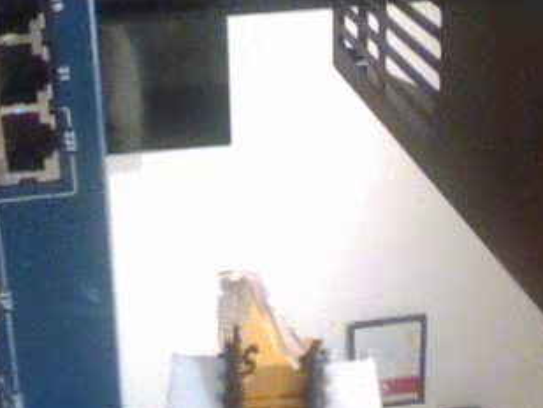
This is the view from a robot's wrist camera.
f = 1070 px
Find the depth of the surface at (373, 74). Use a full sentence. The distance between the lens and the surface at (373, 74) is 0.58 metres.
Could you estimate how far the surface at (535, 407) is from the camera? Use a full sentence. From the look of it, the surface at (535, 407) is 3.78 metres from the camera.
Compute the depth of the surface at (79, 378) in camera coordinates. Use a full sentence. Along the camera's viewing axis, the surface at (79, 378) is 0.24 metres out.
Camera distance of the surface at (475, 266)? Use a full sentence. The range from the camera to the surface at (475, 266) is 3.26 metres.
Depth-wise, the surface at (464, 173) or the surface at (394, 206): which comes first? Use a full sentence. Comparing how far the surface at (464, 173) and the surface at (394, 206) are from the camera, the nearer is the surface at (464, 173).
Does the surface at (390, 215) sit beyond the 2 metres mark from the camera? yes
